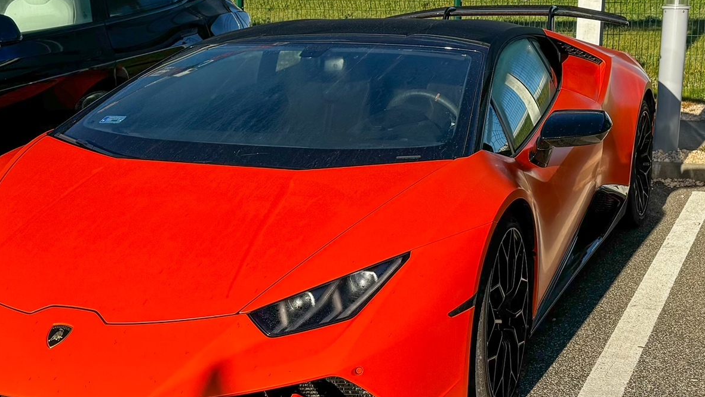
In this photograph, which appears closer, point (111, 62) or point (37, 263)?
point (37, 263)

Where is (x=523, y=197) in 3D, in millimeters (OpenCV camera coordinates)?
(564, -2, 3422)

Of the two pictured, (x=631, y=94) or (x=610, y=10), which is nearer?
(x=631, y=94)

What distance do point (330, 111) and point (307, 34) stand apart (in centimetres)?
61

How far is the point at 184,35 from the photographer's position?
5853mm

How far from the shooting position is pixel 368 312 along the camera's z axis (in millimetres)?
2654

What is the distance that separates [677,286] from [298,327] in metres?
2.73

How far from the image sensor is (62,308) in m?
2.67

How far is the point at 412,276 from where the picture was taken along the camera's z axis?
9.12 feet

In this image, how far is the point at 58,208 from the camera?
3139 mm

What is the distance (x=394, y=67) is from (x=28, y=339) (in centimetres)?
172

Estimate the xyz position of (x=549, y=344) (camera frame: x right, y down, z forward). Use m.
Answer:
(0.77, 0.57, 4.07)

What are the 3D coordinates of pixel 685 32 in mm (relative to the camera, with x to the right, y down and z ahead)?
(2264, -1129, 7044)

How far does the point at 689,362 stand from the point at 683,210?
2562mm

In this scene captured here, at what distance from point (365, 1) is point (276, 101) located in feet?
41.7

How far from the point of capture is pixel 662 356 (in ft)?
12.9

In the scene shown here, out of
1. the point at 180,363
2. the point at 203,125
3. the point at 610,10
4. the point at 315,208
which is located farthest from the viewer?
the point at 610,10

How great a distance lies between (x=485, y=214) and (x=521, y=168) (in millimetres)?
548

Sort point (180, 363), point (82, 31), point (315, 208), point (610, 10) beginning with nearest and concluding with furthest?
point (180, 363)
point (315, 208)
point (82, 31)
point (610, 10)

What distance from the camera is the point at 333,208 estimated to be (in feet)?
9.76

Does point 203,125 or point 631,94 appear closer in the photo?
point 203,125

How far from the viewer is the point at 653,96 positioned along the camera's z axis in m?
6.11

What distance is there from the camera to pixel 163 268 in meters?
2.78
